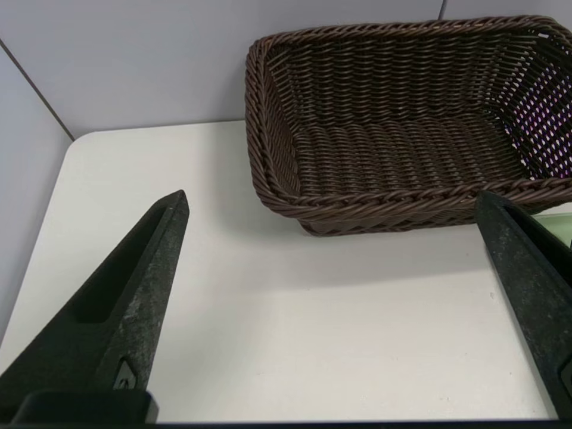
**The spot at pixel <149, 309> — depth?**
The camera sees the spot at pixel <149, 309> at a depth of 88 mm.

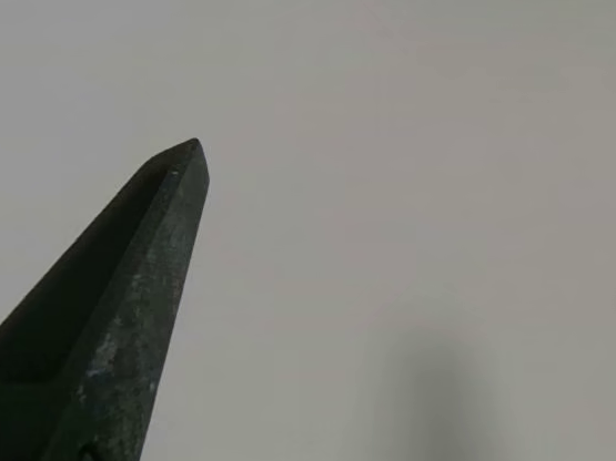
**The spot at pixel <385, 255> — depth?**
The camera sees the spot at pixel <385, 255> at a depth of 238 mm.

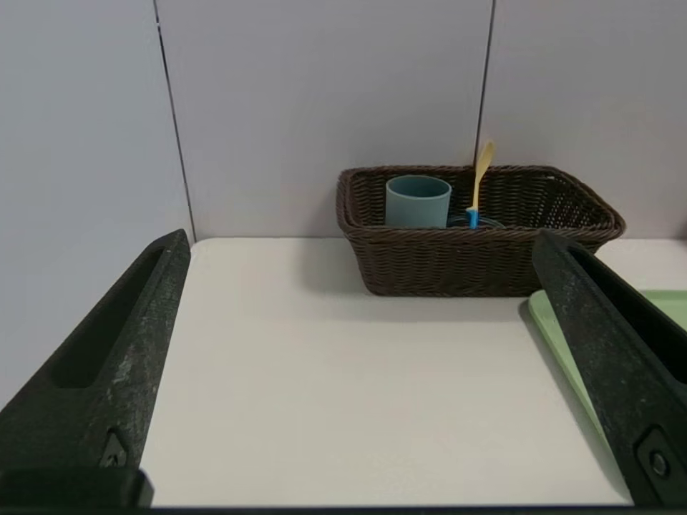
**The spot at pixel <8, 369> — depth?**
The camera sees the spot at pixel <8, 369> at a depth of 331 mm.

